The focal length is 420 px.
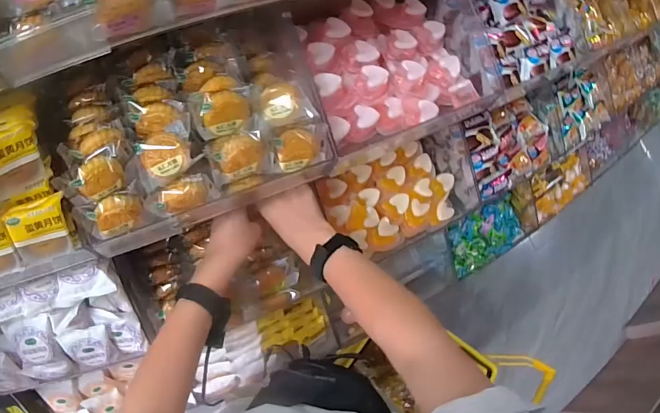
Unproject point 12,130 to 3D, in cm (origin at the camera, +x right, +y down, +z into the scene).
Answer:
(-29.3, -6.3, 29.8)

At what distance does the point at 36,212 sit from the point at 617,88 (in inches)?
53.72

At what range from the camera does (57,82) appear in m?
0.370

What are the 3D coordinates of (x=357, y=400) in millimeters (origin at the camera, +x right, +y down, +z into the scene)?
(41, 244, 480)

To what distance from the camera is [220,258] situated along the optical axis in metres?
0.495

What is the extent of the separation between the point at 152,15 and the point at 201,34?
15.1cm

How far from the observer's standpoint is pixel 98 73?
1.267ft

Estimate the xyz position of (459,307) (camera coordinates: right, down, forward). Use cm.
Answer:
(52.6, 41.1, 158.1)

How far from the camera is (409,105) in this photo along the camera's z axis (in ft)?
1.898

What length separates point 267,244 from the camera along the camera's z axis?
64.1 cm

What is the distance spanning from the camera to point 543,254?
5.521 feet

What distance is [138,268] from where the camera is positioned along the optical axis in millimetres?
587

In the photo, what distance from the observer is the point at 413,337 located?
360mm

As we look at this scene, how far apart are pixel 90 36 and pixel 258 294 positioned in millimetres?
433

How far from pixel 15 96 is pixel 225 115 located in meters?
0.235

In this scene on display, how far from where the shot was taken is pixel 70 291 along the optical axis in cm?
44.9
